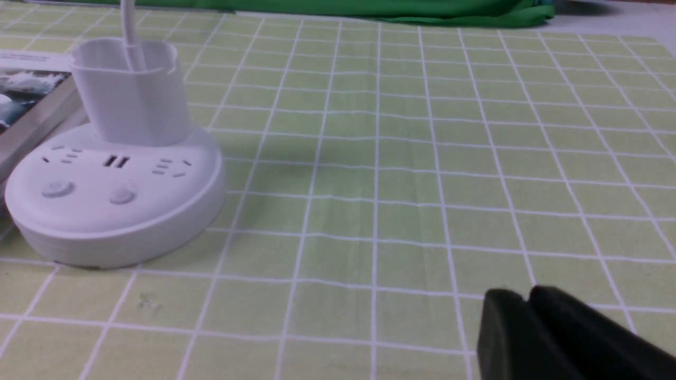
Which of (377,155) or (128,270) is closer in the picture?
(128,270)

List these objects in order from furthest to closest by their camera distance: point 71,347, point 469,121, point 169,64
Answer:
point 469,121 > point 169,64 > point 71,347

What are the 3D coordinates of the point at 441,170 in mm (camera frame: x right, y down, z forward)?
(74, -23, 381)

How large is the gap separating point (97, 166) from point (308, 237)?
0.145 metres

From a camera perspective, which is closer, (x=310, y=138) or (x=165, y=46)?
(x=165, y=46)

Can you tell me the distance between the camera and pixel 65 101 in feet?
1.280

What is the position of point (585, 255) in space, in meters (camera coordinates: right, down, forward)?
(0.156, 0.037, 0.316)

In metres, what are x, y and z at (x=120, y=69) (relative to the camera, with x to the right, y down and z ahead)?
(-0.155, -0.089, 0.329)

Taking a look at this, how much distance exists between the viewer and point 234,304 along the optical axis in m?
0.275

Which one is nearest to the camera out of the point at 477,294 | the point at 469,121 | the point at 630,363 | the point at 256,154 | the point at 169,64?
the point at 630,363

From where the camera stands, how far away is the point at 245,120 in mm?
427

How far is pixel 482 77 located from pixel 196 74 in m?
0.297

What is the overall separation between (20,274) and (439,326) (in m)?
0.248

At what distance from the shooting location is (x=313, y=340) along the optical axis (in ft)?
0.851

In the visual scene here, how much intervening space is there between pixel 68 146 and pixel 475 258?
11.24 inches

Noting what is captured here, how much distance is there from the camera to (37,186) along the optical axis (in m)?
0.299

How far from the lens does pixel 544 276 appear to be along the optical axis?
0.987 ft

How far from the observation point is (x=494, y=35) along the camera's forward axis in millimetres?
597

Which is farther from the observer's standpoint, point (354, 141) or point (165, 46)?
point (354, 141)

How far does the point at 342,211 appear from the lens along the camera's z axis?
33.9 cm

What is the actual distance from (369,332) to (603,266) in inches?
6.34

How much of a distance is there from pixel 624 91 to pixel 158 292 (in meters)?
0.479

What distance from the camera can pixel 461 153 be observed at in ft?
1.310
